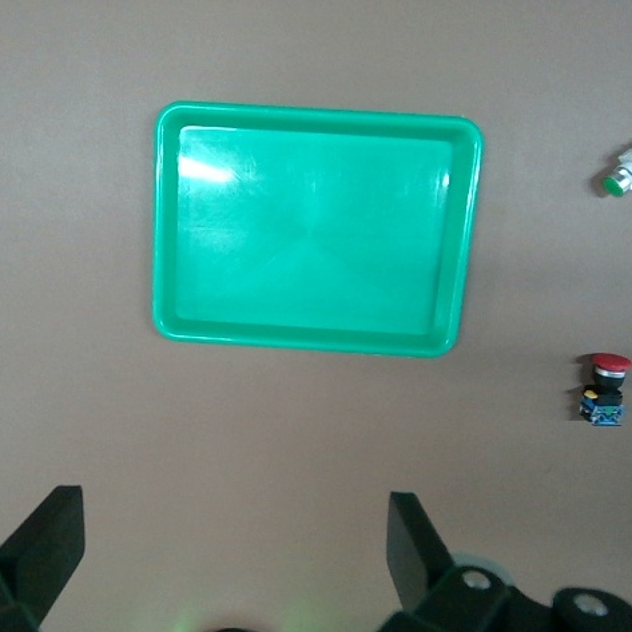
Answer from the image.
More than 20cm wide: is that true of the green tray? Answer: Yep
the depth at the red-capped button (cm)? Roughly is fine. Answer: 58cm
